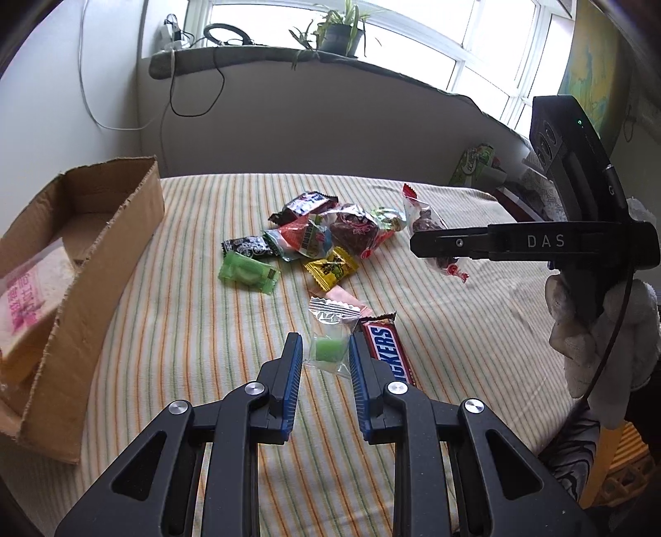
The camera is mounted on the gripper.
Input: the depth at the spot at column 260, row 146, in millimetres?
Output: 616
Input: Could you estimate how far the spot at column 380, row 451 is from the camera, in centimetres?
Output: 12.2
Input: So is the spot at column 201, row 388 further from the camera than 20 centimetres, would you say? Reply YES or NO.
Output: NO.
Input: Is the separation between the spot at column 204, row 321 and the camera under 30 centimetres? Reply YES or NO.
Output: YES.
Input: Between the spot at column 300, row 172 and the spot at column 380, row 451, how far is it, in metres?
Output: 0.724
